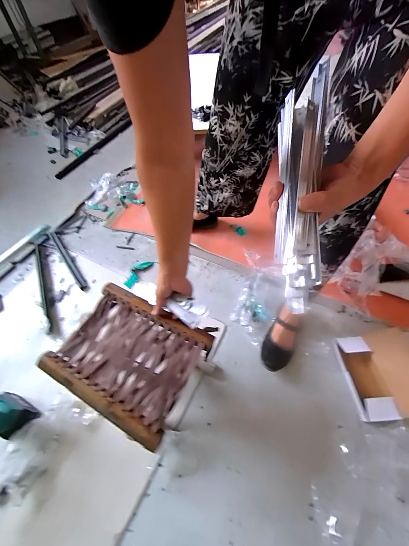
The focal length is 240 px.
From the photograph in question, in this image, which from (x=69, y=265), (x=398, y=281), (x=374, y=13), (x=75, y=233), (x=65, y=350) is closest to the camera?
(x=374, y=13)

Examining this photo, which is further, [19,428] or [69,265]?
[69,265]

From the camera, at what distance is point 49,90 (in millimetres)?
2008

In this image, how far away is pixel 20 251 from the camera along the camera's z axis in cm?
105.5

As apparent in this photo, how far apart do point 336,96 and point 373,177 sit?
230 millimetres

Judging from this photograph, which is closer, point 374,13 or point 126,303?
point 374,13

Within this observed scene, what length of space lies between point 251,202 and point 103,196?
0.817 meters

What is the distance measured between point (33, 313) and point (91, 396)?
73.4 cm

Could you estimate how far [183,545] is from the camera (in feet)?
1.731

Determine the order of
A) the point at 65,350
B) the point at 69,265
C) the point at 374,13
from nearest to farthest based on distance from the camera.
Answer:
the point at 374,13
the point at 65,350
the point at 69,265

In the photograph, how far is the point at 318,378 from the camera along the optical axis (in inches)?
27.59

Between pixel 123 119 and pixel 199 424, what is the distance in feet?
6.765

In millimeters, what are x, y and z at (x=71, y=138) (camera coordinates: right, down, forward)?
(-932, -940, 1654)

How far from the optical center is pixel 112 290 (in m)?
0.609

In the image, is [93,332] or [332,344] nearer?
[93,332]

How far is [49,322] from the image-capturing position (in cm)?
83.6

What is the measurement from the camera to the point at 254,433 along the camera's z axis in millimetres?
645

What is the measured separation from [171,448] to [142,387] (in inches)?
10.66

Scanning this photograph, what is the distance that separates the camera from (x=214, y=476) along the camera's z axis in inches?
23.46

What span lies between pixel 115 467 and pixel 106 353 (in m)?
0.338

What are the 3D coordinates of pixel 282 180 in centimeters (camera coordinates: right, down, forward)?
(9.9, -11.7, 29.9)

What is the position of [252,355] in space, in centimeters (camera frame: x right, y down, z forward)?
(15.5, 26.8, 76.4)

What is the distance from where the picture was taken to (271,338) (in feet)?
2.390
